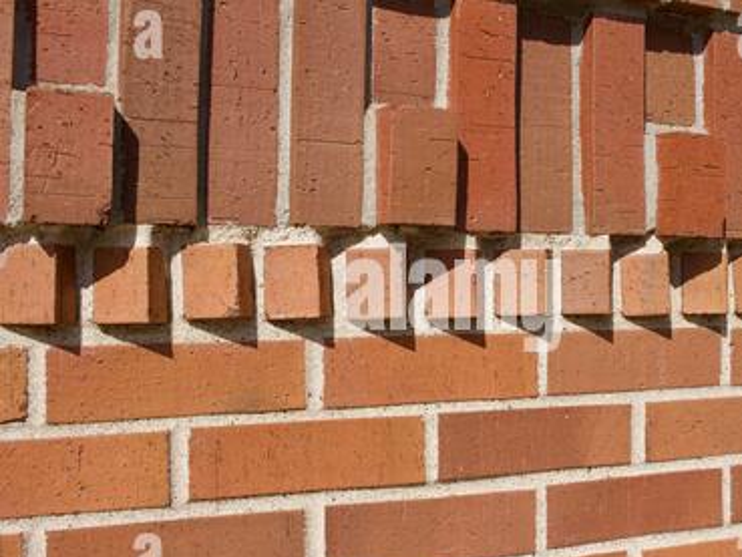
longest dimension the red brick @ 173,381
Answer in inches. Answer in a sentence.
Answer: It's 7.0 inches long.
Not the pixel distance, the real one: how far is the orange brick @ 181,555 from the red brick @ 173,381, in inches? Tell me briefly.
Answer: roughly 4.9 inches
